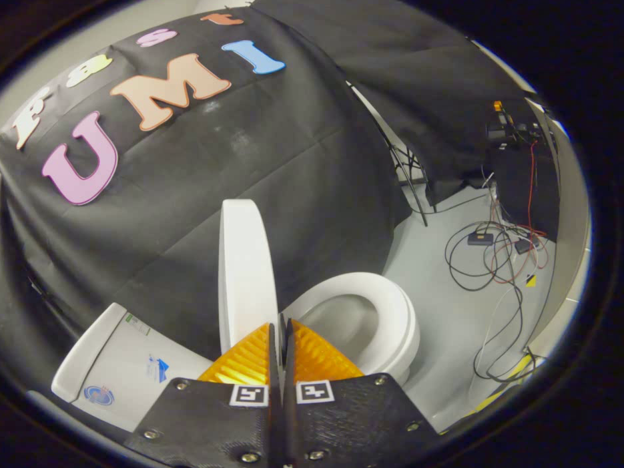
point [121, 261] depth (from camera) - 19.7 inches.
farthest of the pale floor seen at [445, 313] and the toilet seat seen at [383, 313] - The pale floor.
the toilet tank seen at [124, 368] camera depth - 7.0 inches.
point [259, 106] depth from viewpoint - 25.4 inches.
